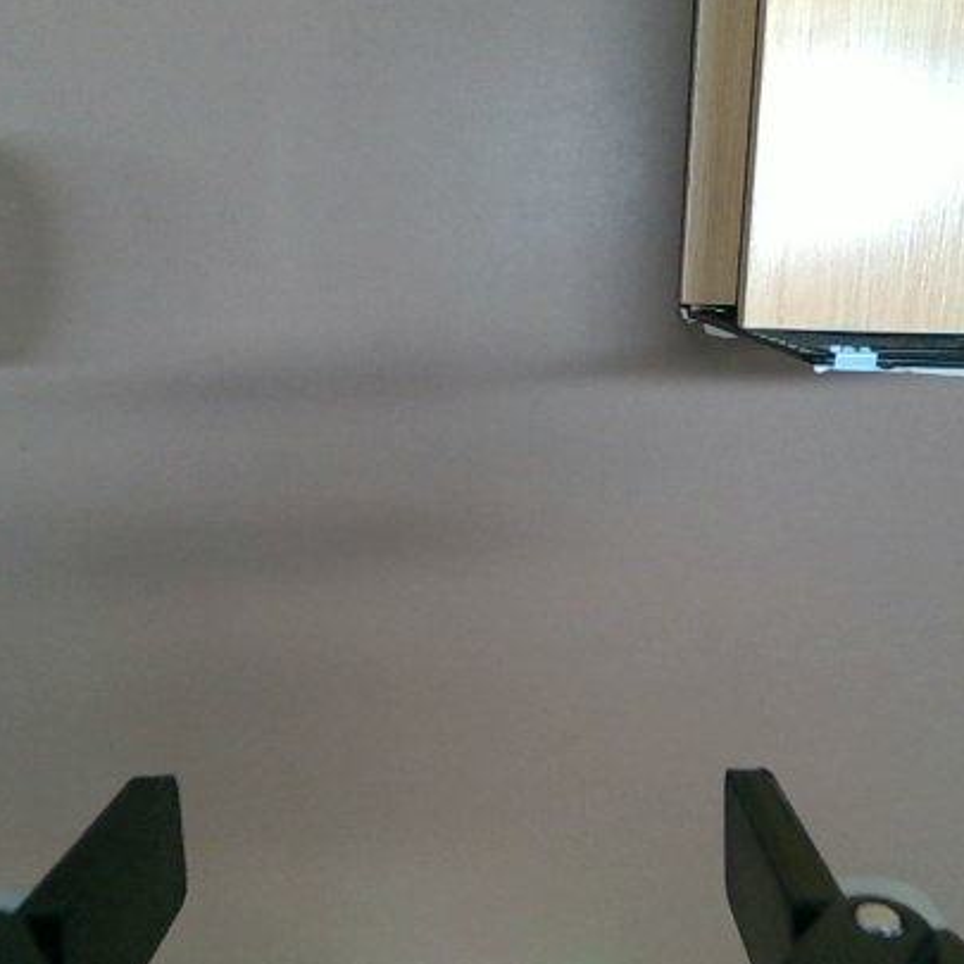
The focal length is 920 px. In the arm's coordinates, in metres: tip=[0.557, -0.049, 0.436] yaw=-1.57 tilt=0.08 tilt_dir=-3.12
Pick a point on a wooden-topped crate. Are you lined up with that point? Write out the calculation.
Wooden-topped crate: pixel (936, 117)
Where the gripper would land: (506, 386)
Error right in the image ≈ 0.197 m
Error up in the image ≈ 0.140 m
Image right, in the arm's axes = (cos(yaw), sin(yaw)) = (cos(-1.57), sin(-1.57)) = (0.001, -1.000)
Image up, in the arm's axes = (-sin(yaw), cos(yaw)) = (1.000, 0.001)
Move = error right × image right + error up × image up = 0.197 × (0.001, -1.000) + 0.140 × (1.000, 0.001) = (0.140, -0.197) m
New position = tip + move = (0.557, -0.049) + (0.140, -0.197) = (0.697, -0.246) m
Length of the move = √(0.140² + (-0.197)²) = 0.242 m
Lined up (within 0.02 m)? 0.242 ≥ 0.02, so no
